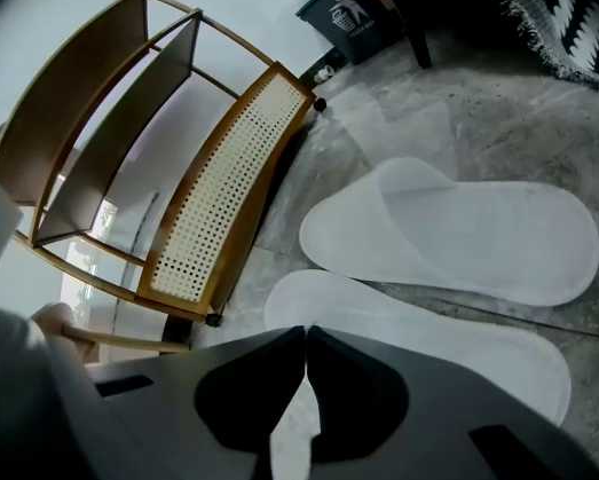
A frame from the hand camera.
<question>Camera-to-point at (180, 231) range? Answer in cm.</question>
<answer>29.8</answer>
<question>Camera-to-point at (447, 252) range? Answer in cm.</question>
<answer>10.0</answer>
<question>Camera-to-point at (213, 166) range? Answer in cm.</question>
<answer>31.5</answer>
<question>Camera-to-point at (270, 257) range? Answer in cm.</question>
<answer>30.6</answer>
<question>Camera-to-point at (277, 96) range? Answer in cm.</question>
<answer>35.9</answer>
<question>Camera-to-point at (304, 125) range? Answer in cm.</question>
<answer>51.0</answer>
<question>depth of the point at (217, 99)
Answer in cm.</question>
<answer>54.3</answer>
